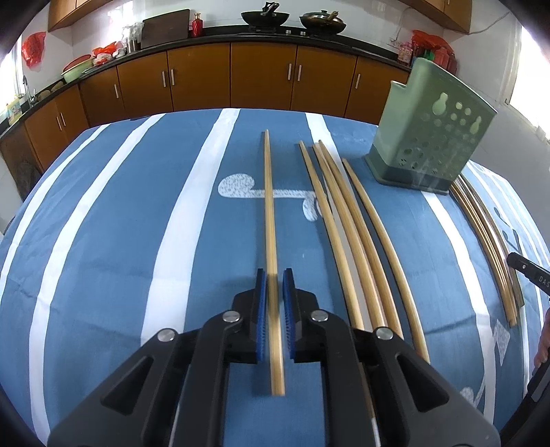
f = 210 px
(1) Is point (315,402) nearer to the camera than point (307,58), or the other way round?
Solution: point (315,402)
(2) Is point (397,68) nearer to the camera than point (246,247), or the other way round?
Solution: point (246,247)
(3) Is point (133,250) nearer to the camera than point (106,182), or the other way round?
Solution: point (133,250)
